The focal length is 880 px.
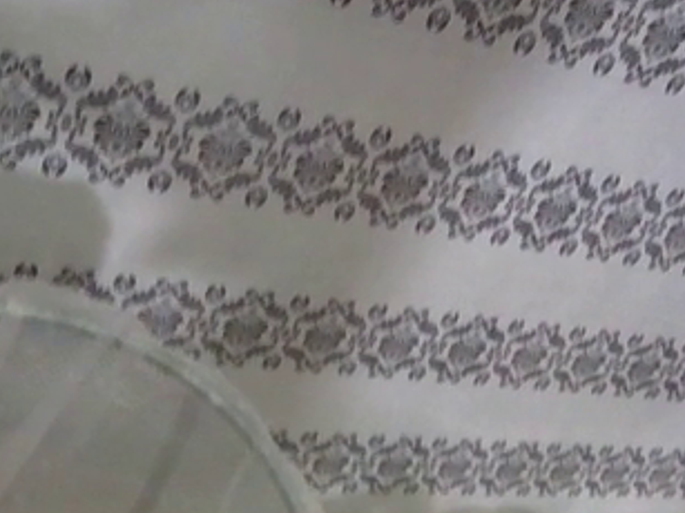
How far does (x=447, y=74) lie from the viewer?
50.4 centimetres

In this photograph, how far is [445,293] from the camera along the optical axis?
62.8 centimetres

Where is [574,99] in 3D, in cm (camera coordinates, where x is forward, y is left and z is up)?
(54.4, -14.2, 9.7)

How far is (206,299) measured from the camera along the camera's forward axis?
1.856ft

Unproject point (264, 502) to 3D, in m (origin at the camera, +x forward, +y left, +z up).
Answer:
(0.404, 0.036, -0.110)

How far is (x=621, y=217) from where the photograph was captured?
0.63 m

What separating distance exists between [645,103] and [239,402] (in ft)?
1.06

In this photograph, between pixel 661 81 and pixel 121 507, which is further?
pixel 661 81

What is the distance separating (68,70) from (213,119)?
3.31 inches

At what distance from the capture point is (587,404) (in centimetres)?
76.8

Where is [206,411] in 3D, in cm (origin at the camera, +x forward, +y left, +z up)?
(42.7, 6.6, -7.4)

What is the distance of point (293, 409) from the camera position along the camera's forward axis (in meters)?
0.66

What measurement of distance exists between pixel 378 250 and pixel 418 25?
0.16 meters

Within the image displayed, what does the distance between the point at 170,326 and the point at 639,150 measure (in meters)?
0.33

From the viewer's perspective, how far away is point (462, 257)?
0.61 m

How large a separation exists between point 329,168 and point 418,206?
0.07 meters

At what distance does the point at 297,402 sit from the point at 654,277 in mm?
285

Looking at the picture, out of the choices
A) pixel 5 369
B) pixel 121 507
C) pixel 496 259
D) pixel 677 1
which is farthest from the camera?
pixel 496 259

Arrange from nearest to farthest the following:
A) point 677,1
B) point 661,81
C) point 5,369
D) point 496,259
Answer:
point 5,369 < point 677,1 < point 661,81 < point 496,259

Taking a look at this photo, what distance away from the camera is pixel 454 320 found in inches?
25.56

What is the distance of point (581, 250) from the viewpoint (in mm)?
639

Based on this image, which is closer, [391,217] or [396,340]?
[391,217]

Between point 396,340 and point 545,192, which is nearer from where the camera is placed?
point 545,192
